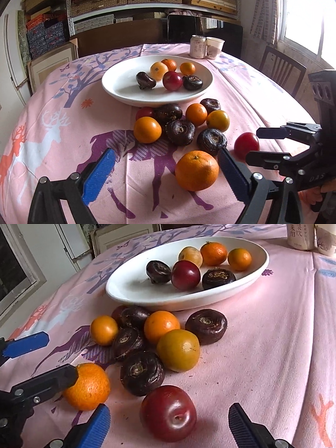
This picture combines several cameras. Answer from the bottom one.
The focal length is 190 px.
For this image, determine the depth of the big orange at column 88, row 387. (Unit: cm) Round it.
Around 15 cm.

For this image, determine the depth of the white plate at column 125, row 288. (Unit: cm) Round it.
Around 30 cm.

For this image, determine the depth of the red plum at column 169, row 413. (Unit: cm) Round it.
Around 11 cm.

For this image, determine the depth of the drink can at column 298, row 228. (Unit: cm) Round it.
Around 25 cm.

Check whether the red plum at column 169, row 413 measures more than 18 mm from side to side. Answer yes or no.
Yes.

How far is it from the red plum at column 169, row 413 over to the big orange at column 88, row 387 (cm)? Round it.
Around 8 cm.

